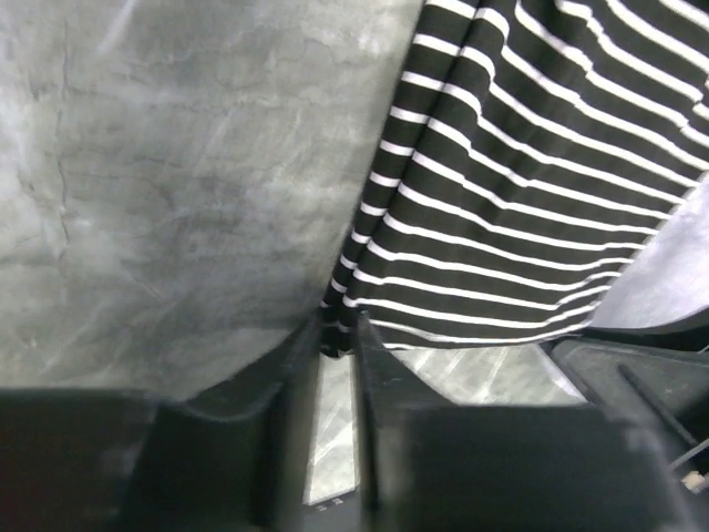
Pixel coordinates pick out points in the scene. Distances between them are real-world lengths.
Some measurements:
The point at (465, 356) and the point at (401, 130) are 147 millimeters apart.
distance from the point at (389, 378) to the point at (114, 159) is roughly 74 millimeters
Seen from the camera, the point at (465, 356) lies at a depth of 233 millimeters.
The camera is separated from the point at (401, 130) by 124 millimeters.
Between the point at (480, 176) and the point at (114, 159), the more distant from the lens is the point at (480, 176).
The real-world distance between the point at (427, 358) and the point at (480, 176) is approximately 98 millimeters.
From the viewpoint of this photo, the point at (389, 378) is 88 millimeters away.
